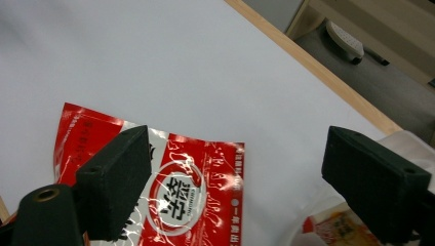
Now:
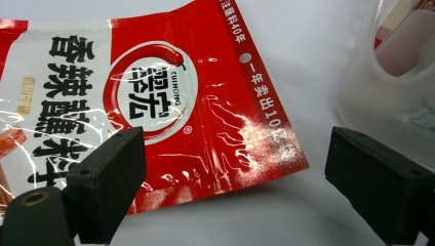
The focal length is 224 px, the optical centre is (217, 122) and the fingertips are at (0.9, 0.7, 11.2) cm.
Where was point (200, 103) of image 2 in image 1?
[201, 220]
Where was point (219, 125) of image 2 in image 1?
[205, 241]
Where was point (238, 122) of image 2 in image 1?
[215, 244]
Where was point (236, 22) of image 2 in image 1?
[239, 173]
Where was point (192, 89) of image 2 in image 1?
[199, 208]
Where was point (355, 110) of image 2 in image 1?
out of view
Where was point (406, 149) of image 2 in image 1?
out of view
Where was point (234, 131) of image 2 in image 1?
out of view
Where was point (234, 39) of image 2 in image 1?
[233, 185]
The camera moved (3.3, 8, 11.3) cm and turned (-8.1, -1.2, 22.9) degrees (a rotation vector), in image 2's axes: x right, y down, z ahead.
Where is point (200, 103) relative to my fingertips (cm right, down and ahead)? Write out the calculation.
Same point in image 1: (201, 220)
Lens distortion: small
Without the rotation = (201, 220) rotated by (8.1, 1.2, -22.9) degrees = (238, 183)
Shift in y = 183 - 103 = 80 px
Pixels from centre = 183 - 122 = 61 px
Depth = (focal length * move down - pixels from centre * move ahead) / shift = (224 * 8 - 61 * 11.3) / 80 = (1792 - 689.3) / 80 = 1102.7 / 80 = 13.8 cm
Right of the camera = (x - centre x) * depth / focal length = (200 - 217) * 13.8 / 224 = -1.0 cm
Down from the camera = (y - centre y) * depth / focal length = (103 - 122) * 13.8 / 224 = -1.2 cm
From the fingertips = (right, down, depth) - fingertips = (-1.0, -1.2, 13.8) - (0.9, 0.7, 11.2) = (-1.9, -1.9, 2.6) cm
Would closing now pinch that exact spot? no
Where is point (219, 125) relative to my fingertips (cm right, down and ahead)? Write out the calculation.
Same point in image 1: (205, 241)
Lens distortion: small
Without the rotation = (205, 241) rotated by (8.1, 1.2, -22.9) degrees = (249, 199)
Shift in y = 199 - 125 = 74 px
Pixels from centre = 199 - 122 = 77 px
Depth = (focal length * move down - pixels from centre * move ahead) / shift = (224 * 8 - 77 * 11.3) / 74 = (1792 - 870.1) / 74 = 921.9 / 74 = 12.5 cm
Right of the camera = (x - centre x) * depth / focal length = (219 - 217) * 12.5 / 224 = 0.1 cm
Down from the camera = (y - centre y) * depth / focal length = (125 - 122) * 12.5 / 224 = 0.2 cm
From the fingertips = (right, down, depth) - fingertips = (0.1, 0.2, 12.5) - (0.9, 0.7, 11.2) = (-0.8, -0.5, 1.3) cm
Would closing now pinch that exact spot? maybe
